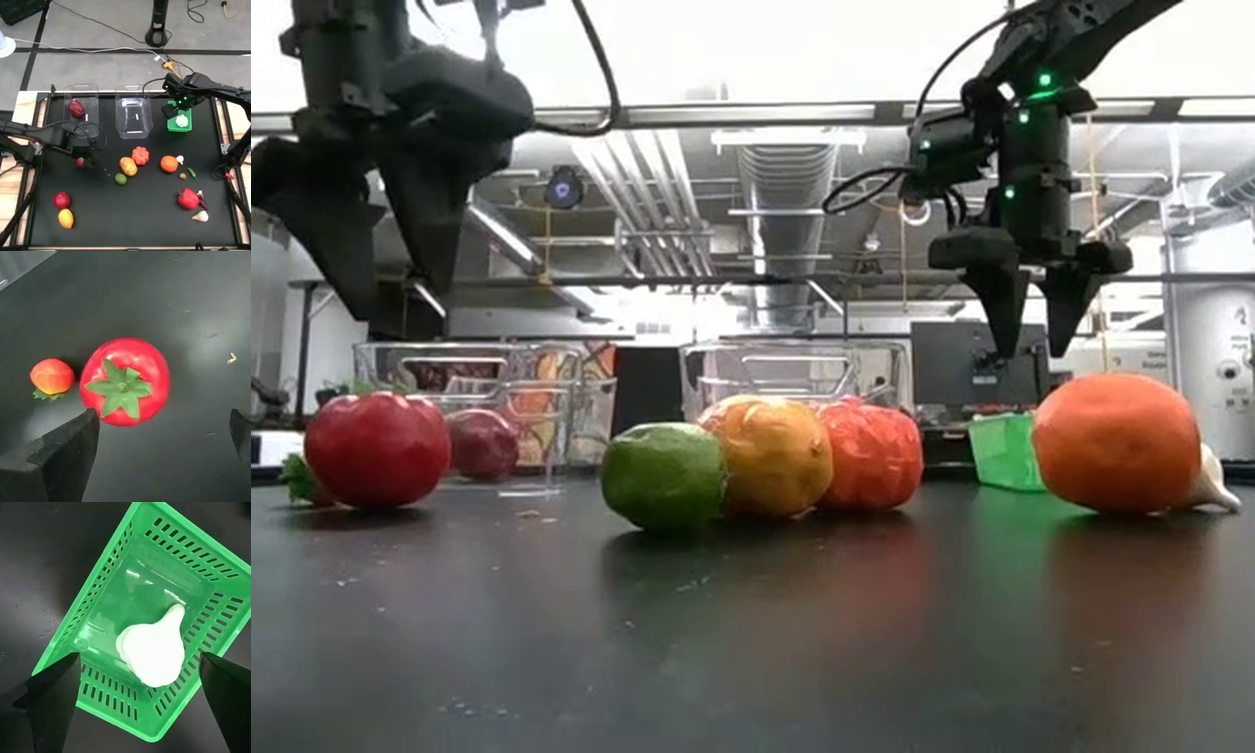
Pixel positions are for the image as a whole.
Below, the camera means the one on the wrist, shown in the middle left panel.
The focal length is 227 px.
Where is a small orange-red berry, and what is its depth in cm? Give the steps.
Pixel: (51, 376)
Edge pixels: (49, 358), (56, 398)
Apparent size = sqrt((56 - 49)^2 + (398 - 358)^2) = 41 px
Real size: about 3.3 cm
Depth = focal length * real size / apparent size = 227 * 3.3 / 41 = 18.3 cm
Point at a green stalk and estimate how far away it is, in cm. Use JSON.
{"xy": [123, 381], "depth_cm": 15.3}
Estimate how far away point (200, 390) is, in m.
0.223
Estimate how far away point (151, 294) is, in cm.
20.3
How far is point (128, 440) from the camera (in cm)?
22.7
